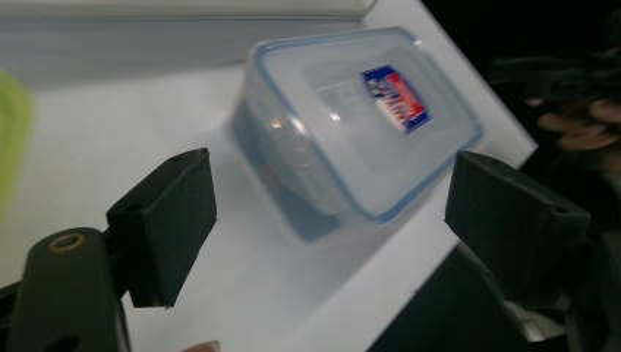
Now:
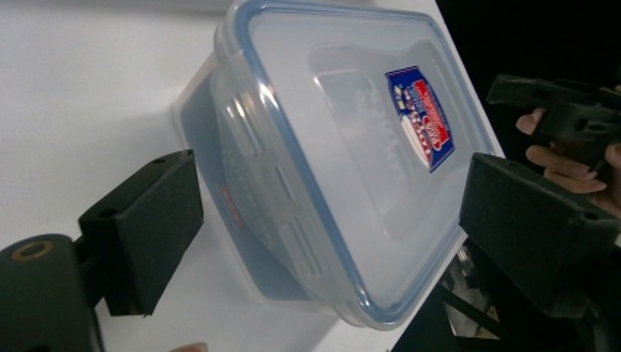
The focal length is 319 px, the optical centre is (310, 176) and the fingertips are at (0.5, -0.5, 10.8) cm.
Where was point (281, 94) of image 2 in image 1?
[287, 96]
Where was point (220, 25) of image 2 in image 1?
[246, 64]
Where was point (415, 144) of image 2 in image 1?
[388, 116]
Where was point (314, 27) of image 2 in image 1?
[304, 53]
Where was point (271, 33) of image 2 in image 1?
[277, 61]
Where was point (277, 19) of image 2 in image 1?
[279, 53]
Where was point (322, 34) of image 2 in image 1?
[311, 56]
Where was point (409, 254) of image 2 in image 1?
[394, 185]
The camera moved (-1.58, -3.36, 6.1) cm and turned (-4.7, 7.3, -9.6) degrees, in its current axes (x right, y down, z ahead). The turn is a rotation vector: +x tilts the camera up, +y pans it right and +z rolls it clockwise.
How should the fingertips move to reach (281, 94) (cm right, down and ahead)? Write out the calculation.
In image 1: (287, 96)
Lens distortion: small
Corrected for the turn = (287, 96) rotated by (4.7, -7.3, 9.6) degrees = (261, 60)
Parallax in y = 60 - 94 = -34 px
Pixels from centre = 60 - 176 = -116 px
Depth = (focal length * move down - pixels from centre * move ahead) / parallax = (319 * (-3.36) - (-116) * 6.1) / (-34) = (-1071.84 - (-707.6)) / (-34) = -364.24 / (-34) = 10.7 cm
Right of the camera = (x - centre x) * depth / focal length = (281 - 310) * 10.7 / 319 = -1.0 cm
Down from the camera = (y - centre y) * depth / focal length = (94 - 176) * 10.7 / 319 = -2.8 cm
From the fingertips = (right, down, depth) - fingertips = (-1.0, -2.8, 10.7) - (0.5, -0.5, 10.8) = (-1.5, -2.3, -0.1) cm
Between the fingers? no
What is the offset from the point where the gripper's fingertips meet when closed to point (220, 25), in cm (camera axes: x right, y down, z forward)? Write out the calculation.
In image 1: (246, 64)
Lens distortion: small, but the shift is too small to rely on once the turn is undone
Estimated depth ~ 10.1 cm
Right of the camera = (x - centre x) * depth / focal length = (220 - 310) * 10.1 / 319 = -2.8 cm
Down from the camera = (y - centre y) * depth / focal length = (25 - 176) * 10.1 / 319 = -4.8 cm
From the fingertips = (right, down, depth) - fingertips = (-2.8, -4.8, 10.1) - (0.5, -0.5, 10.8) = (-3.3, -4.3, -0.7) cm
Between the fingers? no
